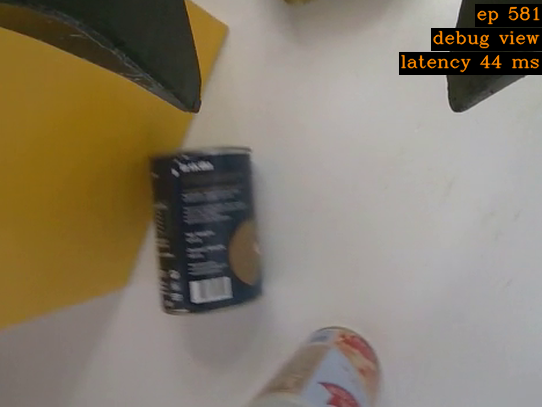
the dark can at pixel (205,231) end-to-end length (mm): 104
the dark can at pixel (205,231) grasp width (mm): 68
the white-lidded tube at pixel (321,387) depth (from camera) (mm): 243
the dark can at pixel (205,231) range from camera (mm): 296
